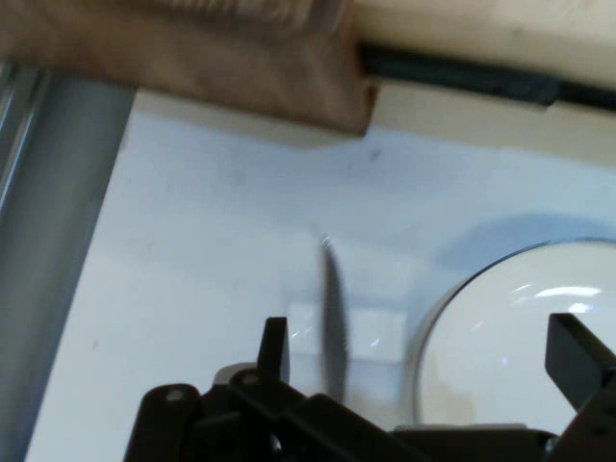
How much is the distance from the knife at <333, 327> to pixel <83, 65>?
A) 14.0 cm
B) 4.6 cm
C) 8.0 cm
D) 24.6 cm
D
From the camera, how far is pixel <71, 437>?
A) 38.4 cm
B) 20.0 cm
A
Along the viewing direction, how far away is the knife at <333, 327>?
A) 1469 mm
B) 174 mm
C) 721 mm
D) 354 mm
D
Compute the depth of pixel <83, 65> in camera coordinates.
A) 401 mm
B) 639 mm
A
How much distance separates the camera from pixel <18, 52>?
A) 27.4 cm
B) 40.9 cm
B
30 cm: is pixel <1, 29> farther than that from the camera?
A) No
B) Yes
B
